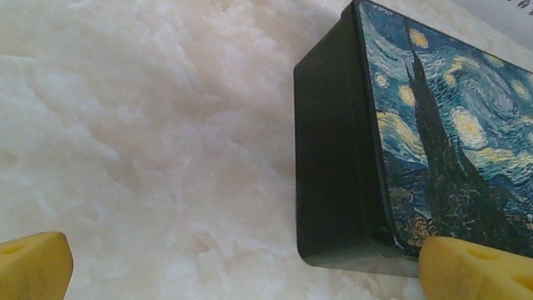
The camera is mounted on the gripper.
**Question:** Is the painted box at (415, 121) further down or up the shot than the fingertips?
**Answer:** Up.

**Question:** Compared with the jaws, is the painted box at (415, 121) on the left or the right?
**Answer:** Right.

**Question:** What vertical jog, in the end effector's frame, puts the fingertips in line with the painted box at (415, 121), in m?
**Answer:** Down 0.021 meters.

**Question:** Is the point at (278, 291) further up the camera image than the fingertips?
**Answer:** No.

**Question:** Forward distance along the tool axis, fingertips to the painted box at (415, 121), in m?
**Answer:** 0.127 meters.

